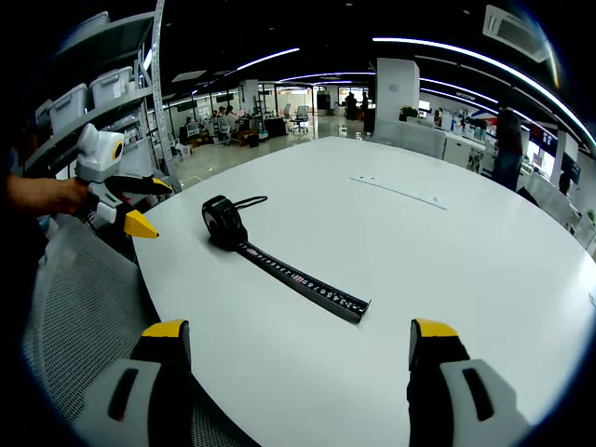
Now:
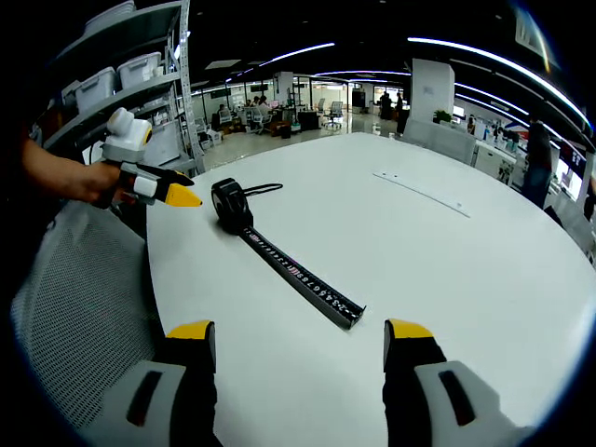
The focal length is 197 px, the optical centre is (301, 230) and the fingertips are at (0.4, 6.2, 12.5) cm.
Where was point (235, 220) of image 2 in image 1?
[229, 236]
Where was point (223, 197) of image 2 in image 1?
[217, 215]
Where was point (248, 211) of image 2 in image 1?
[241, 227]
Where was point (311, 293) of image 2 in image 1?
[318, 296]
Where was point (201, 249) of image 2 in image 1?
[200, 268]
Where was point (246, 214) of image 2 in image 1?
[240, 230]
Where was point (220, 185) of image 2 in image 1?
[212, 203]
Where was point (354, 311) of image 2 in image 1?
[361, 306]
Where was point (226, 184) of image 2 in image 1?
[218, 202]
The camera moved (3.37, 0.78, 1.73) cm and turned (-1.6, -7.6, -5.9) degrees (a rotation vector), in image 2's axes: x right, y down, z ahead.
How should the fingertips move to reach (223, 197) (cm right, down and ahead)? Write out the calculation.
Same point in image 1: (217, 215)
Lens distortion: small
Corrected for the turn = (217, 215) rotated by (1.6, 7.6, 5.9) degrees = (248, 203)
Parallax in x = 248 − 223 = 25 px
Pixels from centre = 248 − 301 = -53 px
Depth = (focal length × move right − pixels from centre × move ahead) ÷ parallax = (197 × 3.37 − (-53) × 1.73) ÷ 25 = (663.89 − (-91.69)) ÷ 25 = 755.58 ÷ 25 = 30.2 cm
Right of the camera ≈ -12.9 cm
Down from the camera ≈ -5.4 cm
Offset = (right, down, depth) − fingertips = (-12.9, -5.4, 30.2) − (0.4, 6.2, 12.5) = (-13.3, -11.6, 17.7) cm
Between the fingers? no
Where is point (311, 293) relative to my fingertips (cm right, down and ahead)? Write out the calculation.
Same point in image 1: (318, 296)
Lens distortion: small
Corrected for the turn = (318, 296) rotated by (1.6, 7.6, 5.9) degrees = (338, 294)
Parallax in x = 338 − 311 = 27 px
Pixels from centre = 338 − 301 = 37 px
Depth = (focal length × move right − pixels from centre × move ahead) ÷ parallax = (197 × 3.37 − 37 × 1.73) ÷ 27 = (663.89 − 64.01) ÷ 27 = 599.88 ÷ 27 = 22.2 cm
Right of the camera ≈ 1.1 cm
Down from the camera ≈ 7.4 cm
Offset = (right, down, depth) − fingertips = (1.1, 7.4, 22.2) − (0.4, 6.2, 12.5) = (0.7, 1.2, 9.7) cm
Between the fingers? no
